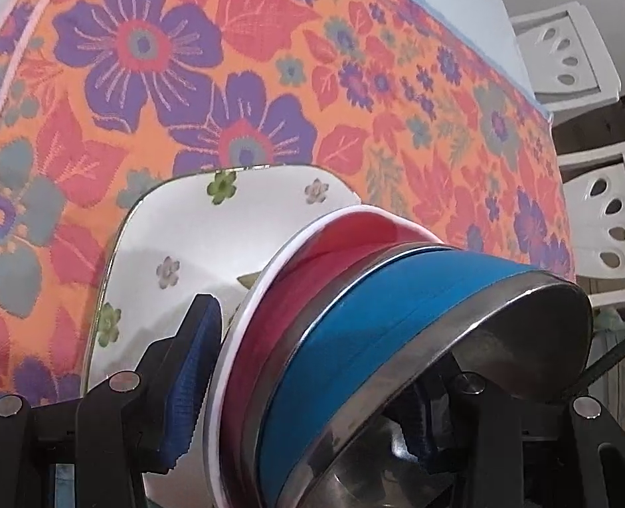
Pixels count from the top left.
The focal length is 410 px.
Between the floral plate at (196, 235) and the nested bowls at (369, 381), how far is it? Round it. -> About 12 cm.
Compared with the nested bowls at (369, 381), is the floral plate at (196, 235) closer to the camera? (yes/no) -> No.
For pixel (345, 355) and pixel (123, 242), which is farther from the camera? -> Pixel (123, 242).
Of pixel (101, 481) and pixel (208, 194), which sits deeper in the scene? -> Pixel (208, 194).
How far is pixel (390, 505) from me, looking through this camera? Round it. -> About 13 cm.
